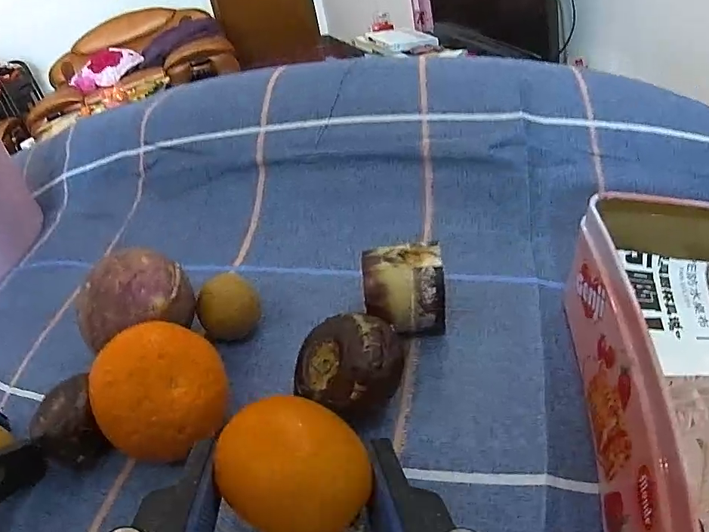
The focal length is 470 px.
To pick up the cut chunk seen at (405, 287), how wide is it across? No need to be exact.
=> 0.03 m
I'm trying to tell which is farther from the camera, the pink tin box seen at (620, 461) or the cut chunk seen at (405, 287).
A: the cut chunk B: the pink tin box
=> A
